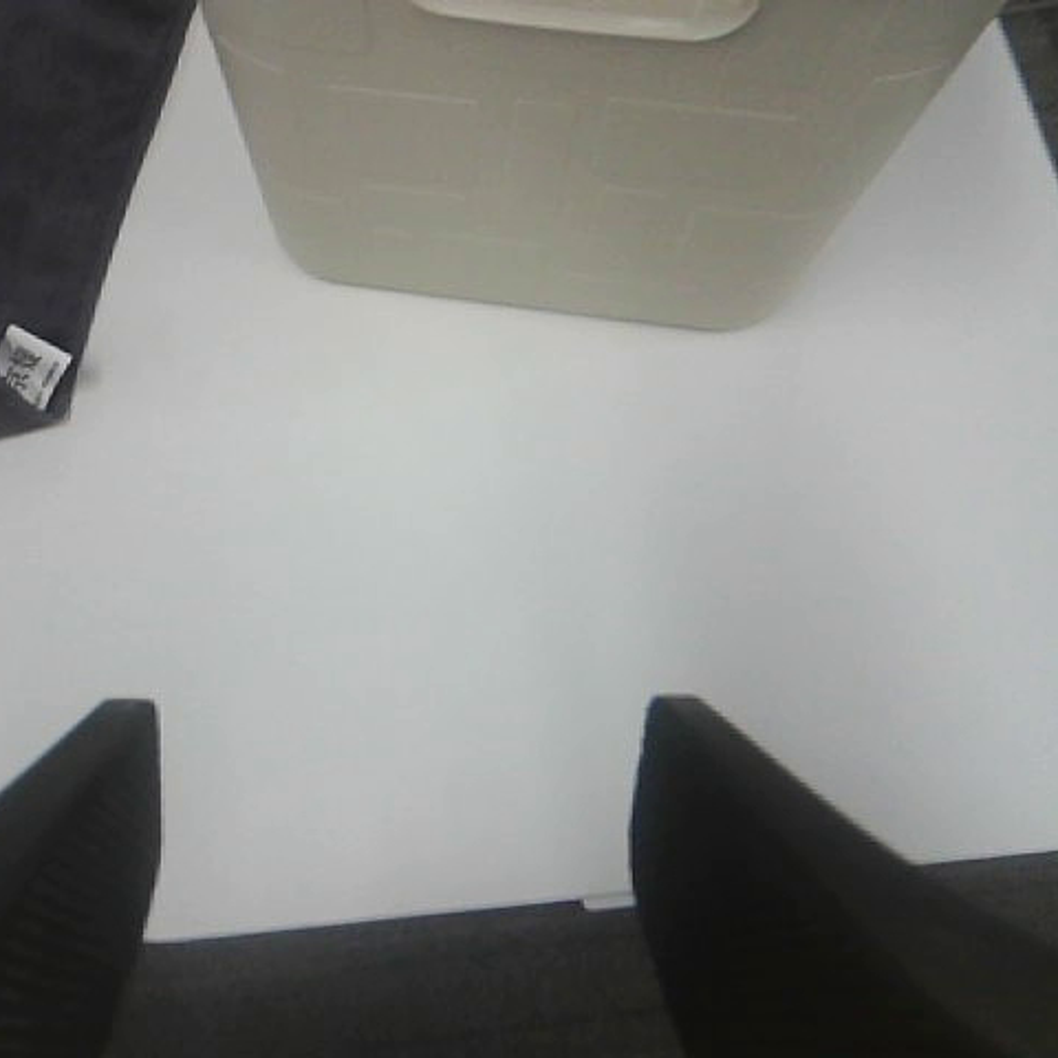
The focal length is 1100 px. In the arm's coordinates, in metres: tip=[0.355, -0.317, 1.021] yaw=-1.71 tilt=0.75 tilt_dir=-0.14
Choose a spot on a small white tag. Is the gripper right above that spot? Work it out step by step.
Small white tag: at (34, 364)
Where the gripper would land: (370, 890)
Offset right in the picture: about -0.131 m
Offset up in the picture: about 0.192 m
Picture right, in the arm's axes = (cos(yaw), sin(yaw)) = (cos(-1.71), sin(-1.71)) = (-0.139, -0.990)
Picture up, in the arm's axes = (-sin(yaw), cos(yaw)) = (0.990, -0.139)
Move = offset right * picture right + offset up * picture up = -0.131 * (-0.139, -0.990) + 0.192 * (0.990, -0.139) = (0.208, 0.103) m
New position = tip + move = (0.355, -0.317) + (0.208, 0.103) = (0.563, -0.214) m
Distance to move = sqrt(0.208^2 + 0.103^2) = 0.232 m
Lined up (within 0.02 m)? 0.232 >= 0.02, so no
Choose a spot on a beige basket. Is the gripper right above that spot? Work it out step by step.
Beige basket: at (631, 159)
Where the gripper would land: (370, 890)
Offset right in the picture: about 0.079 m
Offset up in the picture: about 0.209 m
Picture right, in the arm's axes = (cos(yaw), sin(yaw)) = (cos(-1.71), sin(-1.71)) = (-0.139, -0.990)
Picture up, in the arm's axes = (-sin(yaw), cos(yaw)) = (0.990, -0.139)
Move = offset right * picture right + offset up * picture up = 0.079 * (-0.139, -0.990) + 0.209 * (0.990, -0.139) = (0.196, -0.107) m
New position = tip + move = (0.355, -0.317) + (0.196, -0.107) = (0.551, -0.424) m
Distance to move = sqrt(0.196^2 + (-0.107)^2) = 0.223 m
Lined up (within 0.02 m)? 0.223 >= 0.02, so no
